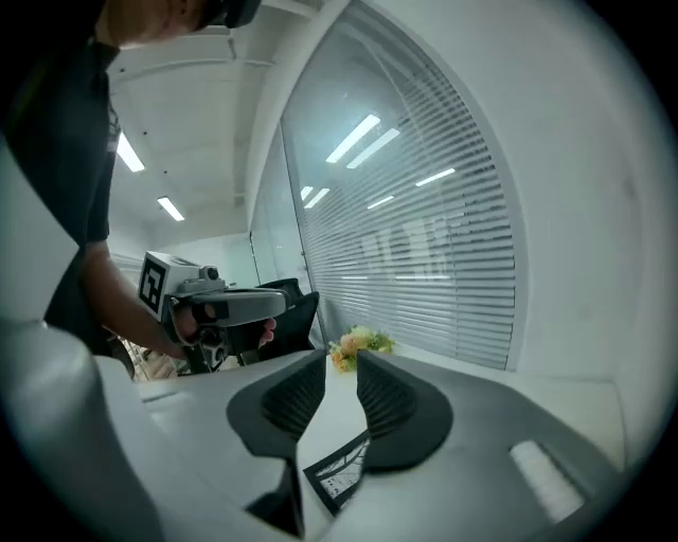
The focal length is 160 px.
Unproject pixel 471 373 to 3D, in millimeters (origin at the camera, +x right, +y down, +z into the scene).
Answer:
(343, 270, 301)

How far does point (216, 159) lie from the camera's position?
7.601 feet

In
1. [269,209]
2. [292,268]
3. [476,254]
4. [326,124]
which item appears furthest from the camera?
[269,209]

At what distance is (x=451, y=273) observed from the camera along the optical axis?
39.9 centimetres

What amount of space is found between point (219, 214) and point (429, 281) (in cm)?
538.5

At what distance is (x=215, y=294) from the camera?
14.2 cm

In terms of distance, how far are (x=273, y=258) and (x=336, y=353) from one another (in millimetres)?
1888

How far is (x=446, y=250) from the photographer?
1.314 feet

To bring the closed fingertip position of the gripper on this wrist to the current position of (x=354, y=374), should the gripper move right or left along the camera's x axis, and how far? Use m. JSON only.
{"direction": "right", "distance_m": 0.052}

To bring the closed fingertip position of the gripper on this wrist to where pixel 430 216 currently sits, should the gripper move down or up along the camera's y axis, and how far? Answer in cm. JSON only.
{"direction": "up", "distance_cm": 20.7}

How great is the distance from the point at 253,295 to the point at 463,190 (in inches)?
19.55

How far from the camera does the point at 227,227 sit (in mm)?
4053

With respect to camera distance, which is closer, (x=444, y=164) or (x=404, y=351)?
(x=444, y=164)

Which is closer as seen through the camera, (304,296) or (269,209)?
(304,296)

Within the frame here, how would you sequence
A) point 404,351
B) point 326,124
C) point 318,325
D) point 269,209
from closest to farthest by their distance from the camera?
point 404,351 → point 326,124 → point 318,325 → point 269,209

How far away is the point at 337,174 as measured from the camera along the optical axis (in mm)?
703

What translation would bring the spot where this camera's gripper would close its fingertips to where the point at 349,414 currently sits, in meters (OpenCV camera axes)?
(0.029, 0.283, 0.189)

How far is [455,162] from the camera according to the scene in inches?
12.52

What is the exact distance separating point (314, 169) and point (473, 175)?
0.820 meters

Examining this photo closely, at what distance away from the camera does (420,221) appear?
44.9cm

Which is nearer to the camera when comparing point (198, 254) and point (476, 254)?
point (476, 254)

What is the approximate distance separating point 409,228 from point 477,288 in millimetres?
268

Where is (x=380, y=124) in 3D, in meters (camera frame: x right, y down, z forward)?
(0.147, -0.518, 0.447)

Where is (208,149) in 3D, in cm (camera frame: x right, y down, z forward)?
(-239.0, -218.0, 201.0)

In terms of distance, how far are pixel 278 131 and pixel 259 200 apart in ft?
4.371

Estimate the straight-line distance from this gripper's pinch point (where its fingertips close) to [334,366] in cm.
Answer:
46.7

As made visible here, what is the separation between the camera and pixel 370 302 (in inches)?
27.99
